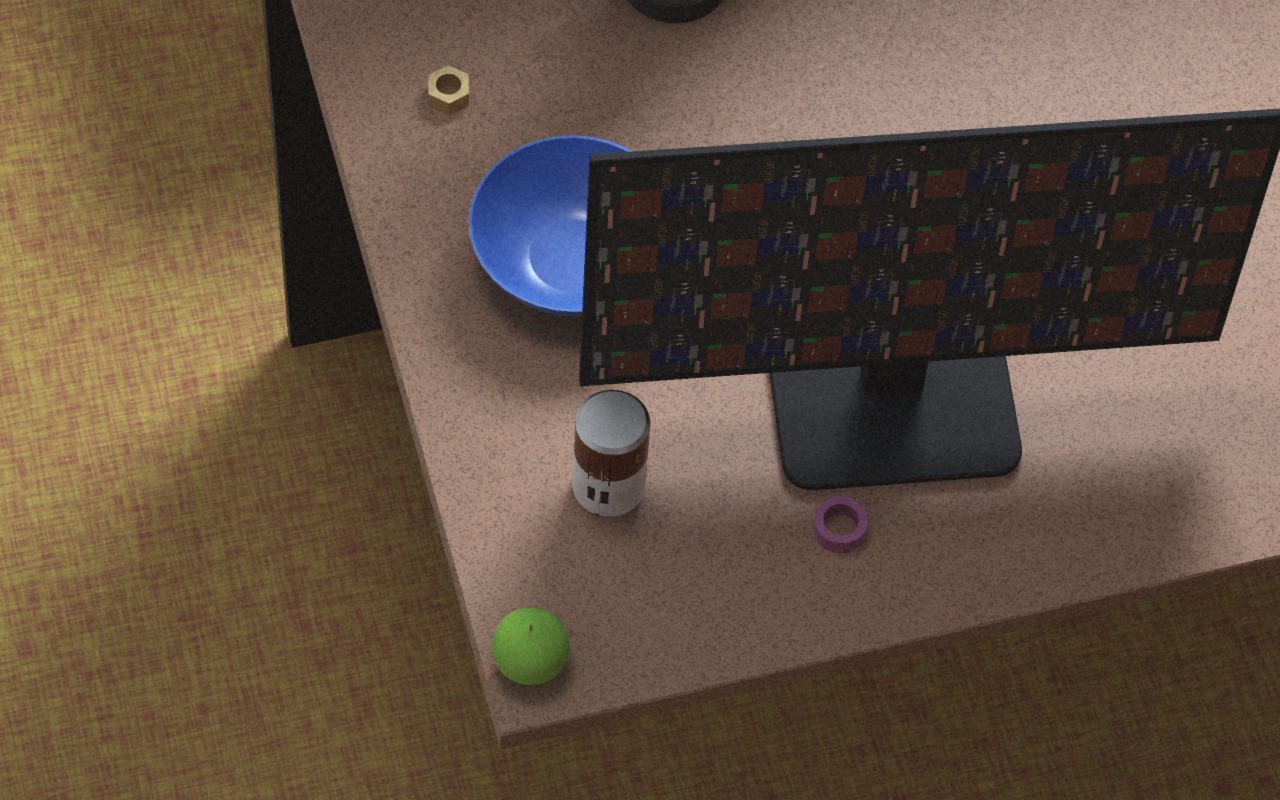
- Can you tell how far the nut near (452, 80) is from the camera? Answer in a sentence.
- The camera depth at the nut near (452, 80) is 12.3 feet.
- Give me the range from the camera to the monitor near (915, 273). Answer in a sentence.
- From the lens, the monitor near (915, 273) is about 11.2 feet away.
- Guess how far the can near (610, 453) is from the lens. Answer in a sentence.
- The range from the camera to the can near (610, 453) is 11.3 feet.
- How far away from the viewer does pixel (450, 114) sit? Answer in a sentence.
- From the lens, pixel (450, 114) is about 12.3 feet away.
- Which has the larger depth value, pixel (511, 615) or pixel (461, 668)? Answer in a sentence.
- Given pixel (511, 615) and pixel (461, 668), the farther one from the lens is pixel (461, 668).
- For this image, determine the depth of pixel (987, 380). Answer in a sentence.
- Measured from the camera, pixel (987, 380) is 11.9 feet away.
